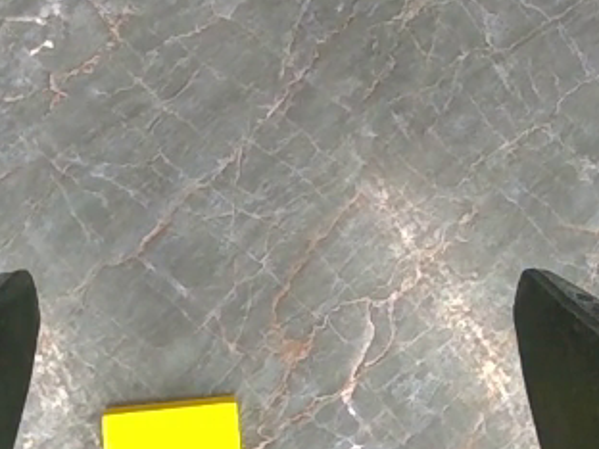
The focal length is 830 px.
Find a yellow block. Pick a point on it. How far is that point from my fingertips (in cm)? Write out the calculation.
Where the fingertips would meet: at (275, 288), depth ≈ 14.9 cm
Yellow block: at (167, 440), depth ≈ 30.7 cm
Ahead = object depth - fingertip depth = 30.7 - 14.9 = 15.8 cm
Right of the fingertips ≈ -4.2 cm
Down from the fingertips ≈ 7.6 cm
Distance = sqrt(ahead^2 + right^2 + down^2) = sqrt(15.8^2 + (-4.2)^2 + 7.6^2) = 18.0 cm
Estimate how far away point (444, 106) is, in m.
0.338
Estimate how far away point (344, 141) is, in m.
0.332
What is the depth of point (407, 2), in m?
0.338
